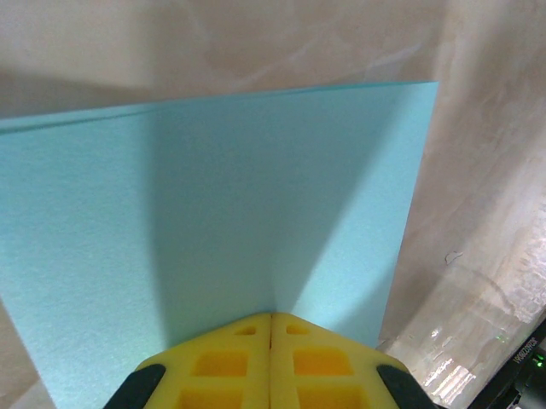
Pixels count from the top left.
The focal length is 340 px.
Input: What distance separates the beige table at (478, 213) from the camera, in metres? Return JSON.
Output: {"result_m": 0.151}
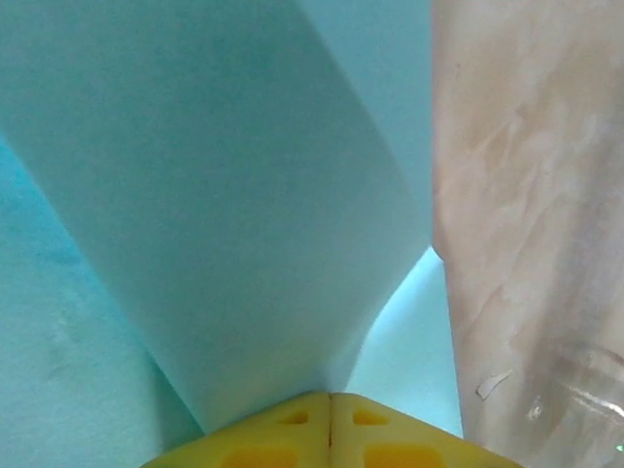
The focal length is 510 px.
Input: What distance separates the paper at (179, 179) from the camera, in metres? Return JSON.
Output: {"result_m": 0.066}
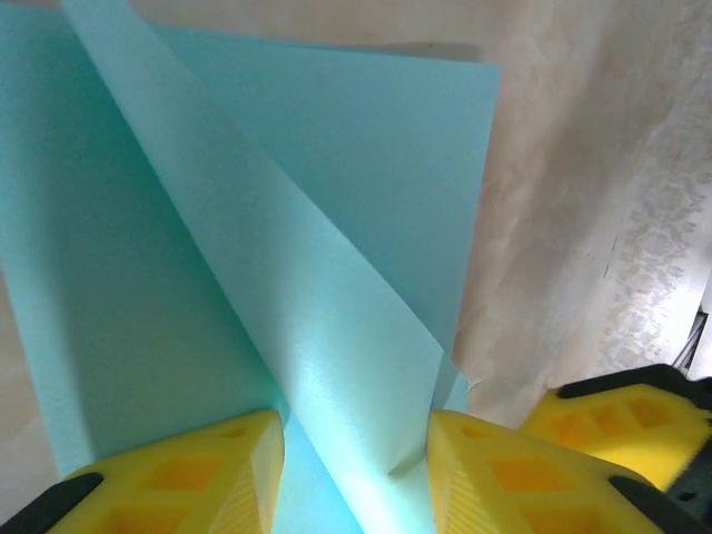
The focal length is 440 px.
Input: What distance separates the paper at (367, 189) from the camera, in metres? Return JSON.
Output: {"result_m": 0.088}
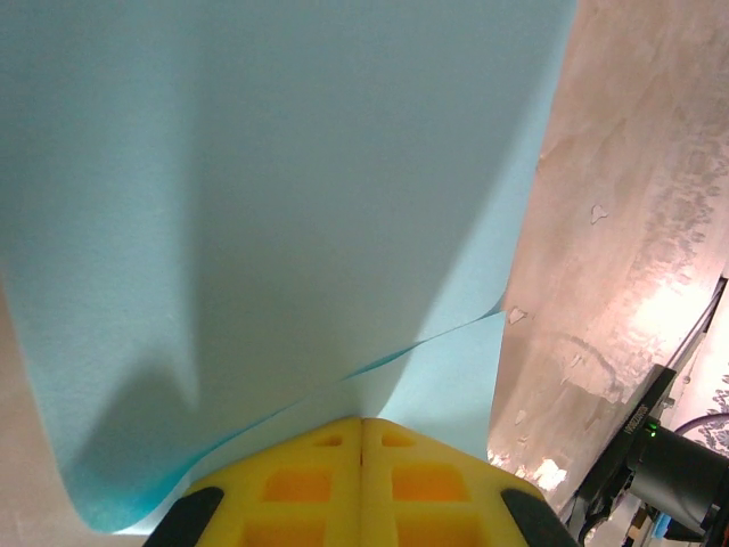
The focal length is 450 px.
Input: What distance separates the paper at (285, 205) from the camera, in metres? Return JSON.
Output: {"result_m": 0.063}
